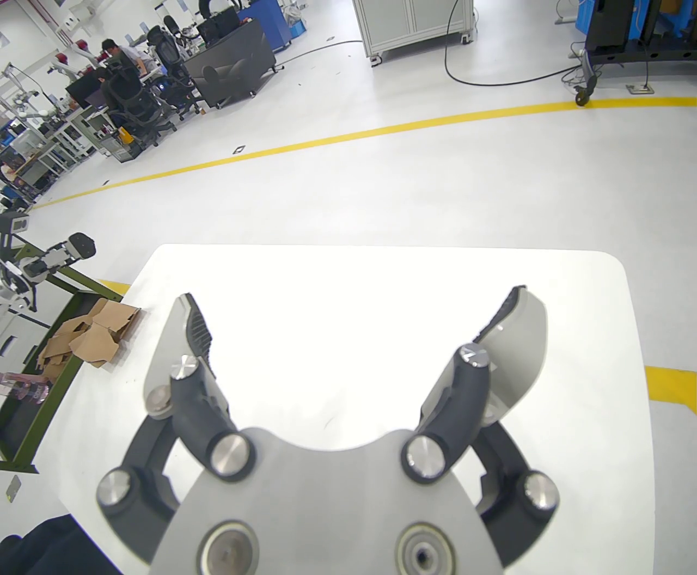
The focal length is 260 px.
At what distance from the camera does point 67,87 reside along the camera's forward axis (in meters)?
2.922

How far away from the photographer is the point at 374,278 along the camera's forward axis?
0.440 m

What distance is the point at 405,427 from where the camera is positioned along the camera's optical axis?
1.023 ft

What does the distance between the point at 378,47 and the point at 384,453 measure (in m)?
3.073

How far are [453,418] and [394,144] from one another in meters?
1.876

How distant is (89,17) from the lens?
3.454 m

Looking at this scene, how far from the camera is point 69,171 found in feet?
13.665

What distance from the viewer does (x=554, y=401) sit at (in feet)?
0.885

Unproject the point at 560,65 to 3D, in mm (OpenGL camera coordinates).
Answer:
(1525, 1433, -1558)

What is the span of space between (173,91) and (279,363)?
4515 millimetres

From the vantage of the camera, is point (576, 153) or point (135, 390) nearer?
point (135, 390)

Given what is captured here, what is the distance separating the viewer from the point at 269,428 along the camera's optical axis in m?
0.370

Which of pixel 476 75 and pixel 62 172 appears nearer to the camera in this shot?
pixel 476 75

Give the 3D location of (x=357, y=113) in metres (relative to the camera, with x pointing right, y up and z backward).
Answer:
(0.165, 1.328, -2.069)

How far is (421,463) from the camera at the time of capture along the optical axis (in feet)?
0.180

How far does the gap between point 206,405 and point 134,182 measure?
151.13 inches

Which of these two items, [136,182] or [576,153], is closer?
[576,153]
